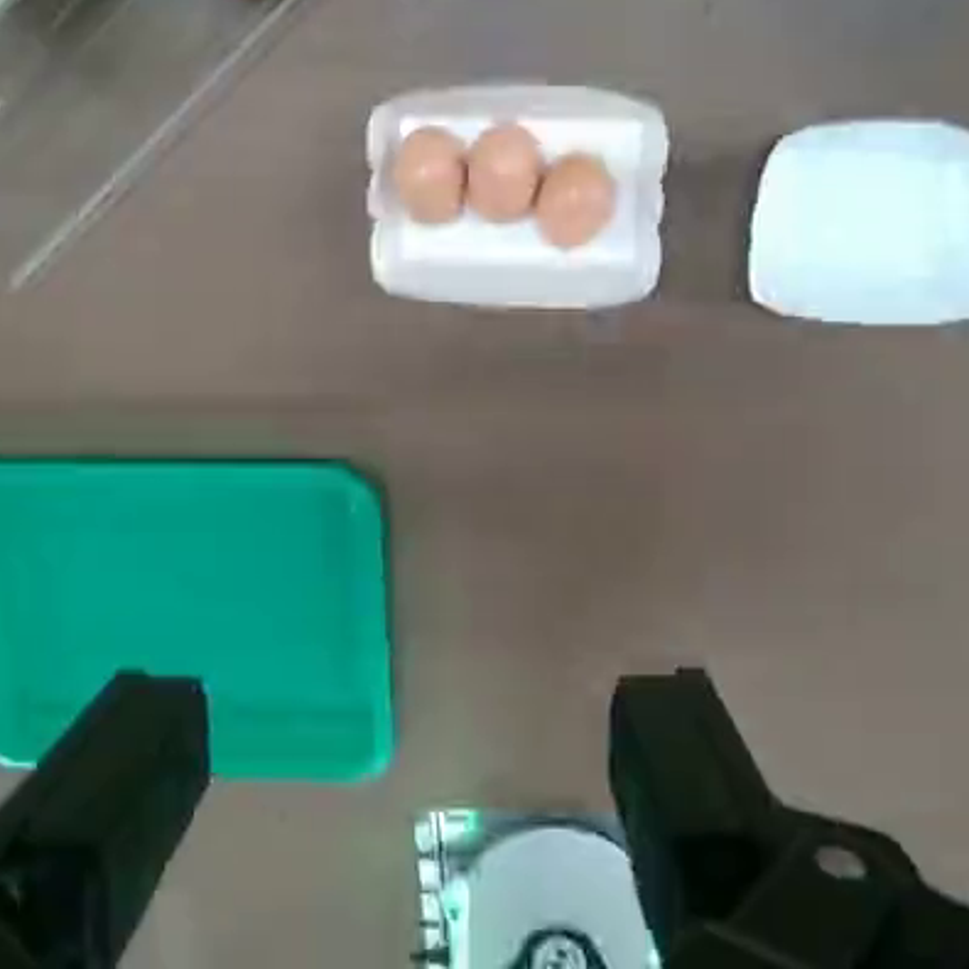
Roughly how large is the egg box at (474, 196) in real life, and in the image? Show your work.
Actual size ≈ 17.3 cm
Endpoints: (369, 196), (663, 196)
Size in the image = 663 - 369 = 294 px
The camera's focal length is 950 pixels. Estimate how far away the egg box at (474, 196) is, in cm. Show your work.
Distance = focal length * actual size / size in the image = 950 * 17.3 / 294 = 55.9 cm
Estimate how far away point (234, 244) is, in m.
0.597
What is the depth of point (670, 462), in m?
0.633
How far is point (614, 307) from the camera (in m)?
0.598
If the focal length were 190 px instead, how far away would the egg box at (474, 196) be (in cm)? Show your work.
Distance = focal length * actual size / size in the image = 190 * 17.3 / 294 = 11.2 cm
